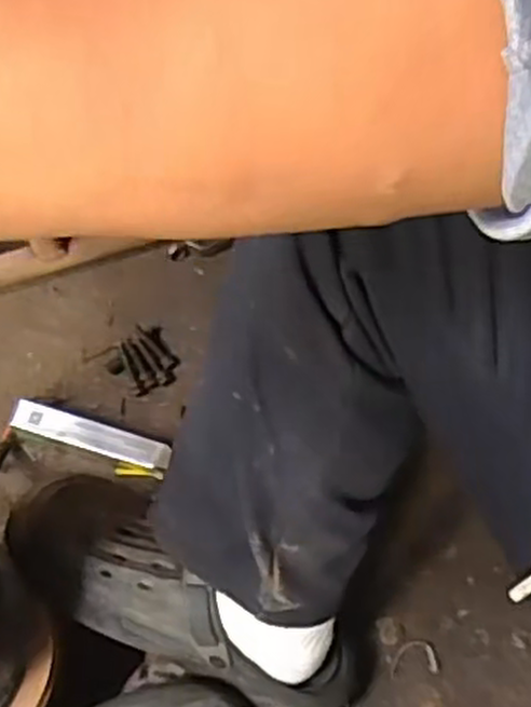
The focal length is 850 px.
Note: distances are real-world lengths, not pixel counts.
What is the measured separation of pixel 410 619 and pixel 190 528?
0.829ft

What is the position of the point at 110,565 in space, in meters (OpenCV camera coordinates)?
(-0.117, 0.160, 0.627)

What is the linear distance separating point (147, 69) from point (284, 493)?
0.353m

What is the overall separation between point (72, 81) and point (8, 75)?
0.015m

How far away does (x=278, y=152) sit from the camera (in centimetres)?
23.4

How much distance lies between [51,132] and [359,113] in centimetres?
8.1

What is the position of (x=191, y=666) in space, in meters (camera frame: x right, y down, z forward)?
(-0.059, 0.248, 0.655)

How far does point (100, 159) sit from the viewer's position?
0.739 feet

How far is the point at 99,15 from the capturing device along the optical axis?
0.701 ft

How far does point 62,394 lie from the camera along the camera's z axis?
2.813 ft

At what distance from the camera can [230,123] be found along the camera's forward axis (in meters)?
0.226

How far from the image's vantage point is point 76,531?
0.630 meters

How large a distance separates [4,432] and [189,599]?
11.81 inches

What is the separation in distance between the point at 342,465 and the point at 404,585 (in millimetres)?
291

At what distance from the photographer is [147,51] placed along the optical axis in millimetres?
214

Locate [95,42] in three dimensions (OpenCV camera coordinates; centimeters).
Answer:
(-4.2, -7.6, 21.2)

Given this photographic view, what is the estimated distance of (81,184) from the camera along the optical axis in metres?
0.229

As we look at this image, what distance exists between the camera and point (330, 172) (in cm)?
24.1
